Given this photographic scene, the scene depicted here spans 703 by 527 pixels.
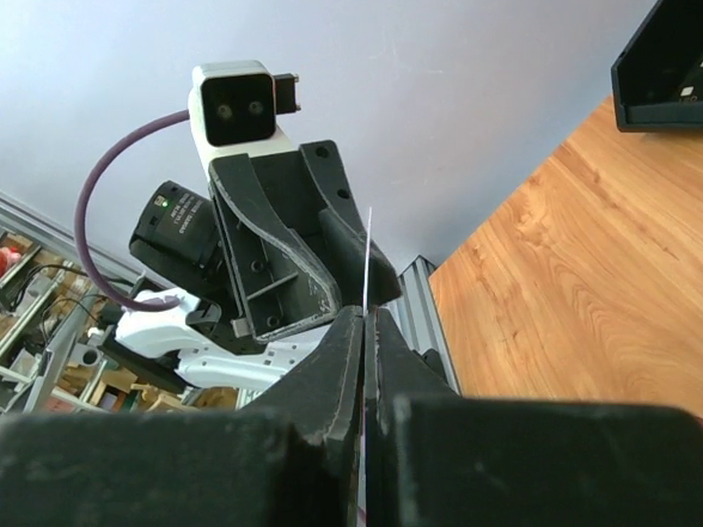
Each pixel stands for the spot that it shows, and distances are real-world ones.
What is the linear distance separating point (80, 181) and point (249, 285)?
0.589 metres

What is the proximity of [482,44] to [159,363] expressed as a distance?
0.555 m

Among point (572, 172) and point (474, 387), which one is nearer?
point (474, 387)

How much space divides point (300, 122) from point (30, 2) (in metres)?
0.346

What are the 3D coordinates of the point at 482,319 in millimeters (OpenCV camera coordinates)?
(155, 66, 604)

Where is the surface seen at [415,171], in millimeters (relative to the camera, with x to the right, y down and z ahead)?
(93, -133, 739)

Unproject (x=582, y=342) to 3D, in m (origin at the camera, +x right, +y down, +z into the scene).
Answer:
(0.212, 0.072, 0.464)

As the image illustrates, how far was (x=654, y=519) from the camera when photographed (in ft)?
0.095

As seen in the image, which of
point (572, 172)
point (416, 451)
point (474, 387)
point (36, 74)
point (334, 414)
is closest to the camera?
point (416, 451)

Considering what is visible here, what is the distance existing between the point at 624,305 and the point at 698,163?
0.152 meters

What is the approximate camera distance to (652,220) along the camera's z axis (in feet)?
1.545

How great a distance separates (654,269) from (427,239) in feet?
1.287

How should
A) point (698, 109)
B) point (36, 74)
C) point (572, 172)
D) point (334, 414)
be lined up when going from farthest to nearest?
point (36, 74) → point (572, 172) → point (698, 109) → point (334, 414)

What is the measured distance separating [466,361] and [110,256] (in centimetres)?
55.6

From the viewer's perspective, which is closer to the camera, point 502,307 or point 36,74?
point 502,307

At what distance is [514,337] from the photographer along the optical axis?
0.542 m

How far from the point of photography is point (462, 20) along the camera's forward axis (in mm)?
631

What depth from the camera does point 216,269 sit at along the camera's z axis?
35.7 cm

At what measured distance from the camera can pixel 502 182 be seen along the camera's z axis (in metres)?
0.746

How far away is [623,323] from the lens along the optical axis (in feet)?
1.434

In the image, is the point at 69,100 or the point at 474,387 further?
the point at 69,100

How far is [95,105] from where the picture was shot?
2.219ft

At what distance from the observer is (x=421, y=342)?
2.235 ft
